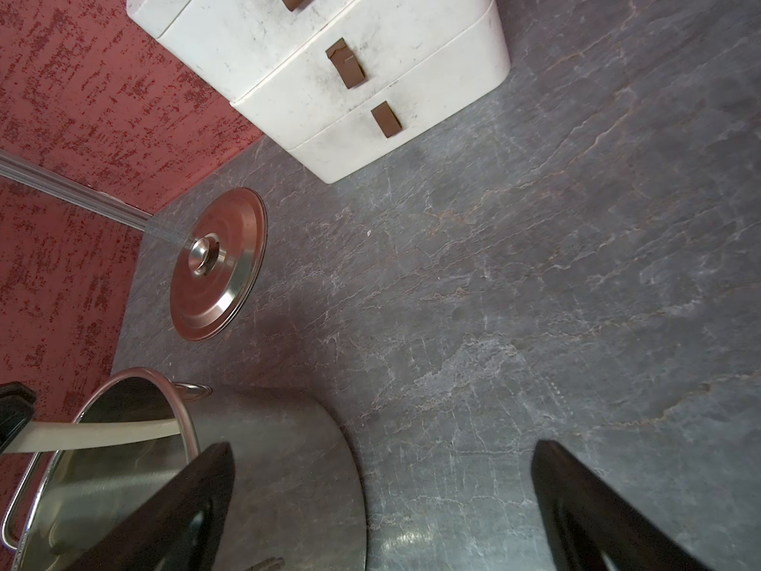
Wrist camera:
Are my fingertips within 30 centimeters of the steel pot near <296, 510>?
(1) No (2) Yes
(2)

